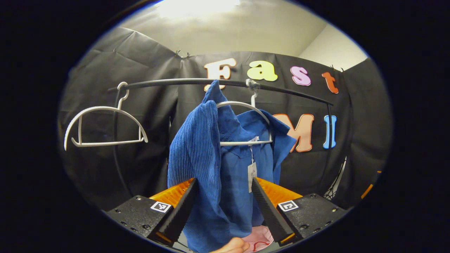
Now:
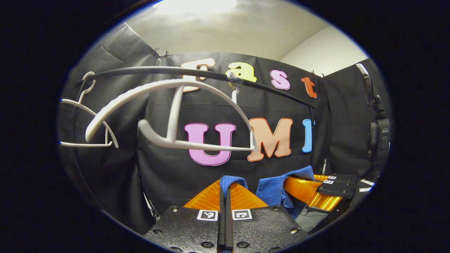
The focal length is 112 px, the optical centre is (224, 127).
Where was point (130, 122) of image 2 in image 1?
[162, 119]
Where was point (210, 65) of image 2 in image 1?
[231, 65]
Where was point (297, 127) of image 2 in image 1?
[318, 123]
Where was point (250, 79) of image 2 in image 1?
[271, 77]
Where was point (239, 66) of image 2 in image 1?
[259, 65]
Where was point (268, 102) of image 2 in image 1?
[289, 98]
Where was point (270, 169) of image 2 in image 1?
[291, 163]
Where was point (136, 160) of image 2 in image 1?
[167, 154]
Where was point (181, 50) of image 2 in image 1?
[202, 51]
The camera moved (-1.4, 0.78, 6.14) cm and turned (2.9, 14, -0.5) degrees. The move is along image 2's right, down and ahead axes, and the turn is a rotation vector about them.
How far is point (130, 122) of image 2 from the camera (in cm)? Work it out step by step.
Match in image 1: (162, 119)
Lens distortion: too large to triangulate
Depth: about 47.4 cm
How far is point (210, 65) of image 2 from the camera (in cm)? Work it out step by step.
Match in image 1: (231, 65)
Lens distortion: too large to triangulate
Depth: about 70.0 cm
